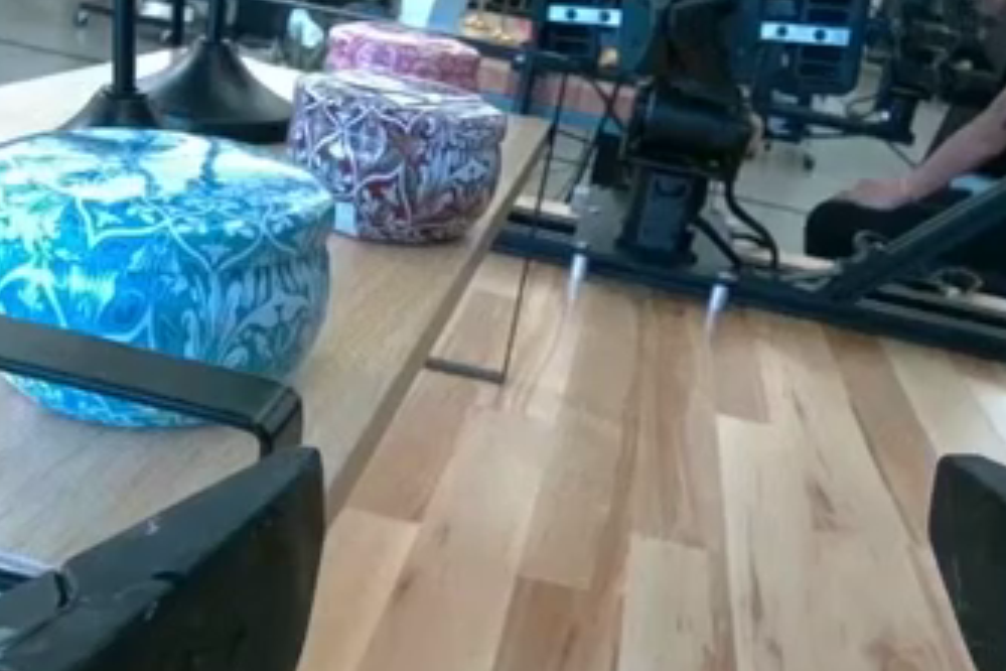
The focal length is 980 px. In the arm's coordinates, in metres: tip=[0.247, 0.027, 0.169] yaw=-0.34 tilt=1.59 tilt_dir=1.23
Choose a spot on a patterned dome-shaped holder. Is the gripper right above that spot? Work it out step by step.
Patterned dome-shaped holder: at (146, 240)
Spot straight below the gripper: below the image
Gap right in the image ≈ -0.078 m
Gap up in the image ≈ 0.062 m
Image right, in the arm's axes = (cos(yaw), sin(yaw)) = (cos(-0.34), sin(-0.34)) = (0.943, -0.333)
Image up, in the arm's axes = (-sin(yaw), cos(yaw)) = (0.333, 0.943)
Move = gap right × image right + gap up × image up = -0.078 × (0.943, -0.333) + 0.062 × (0.333, 0.943) = (-0.053, 0.084) m
New position = tip + move = (0.247, 0.027) + (-0.053, 0.084) = (0.194, 0.111) m
Length of the move = √((-0.053)² + 0.084²) = 0.099 m
Lined up (within 0.02 m)? 0.099 ≥ 0.02, so no
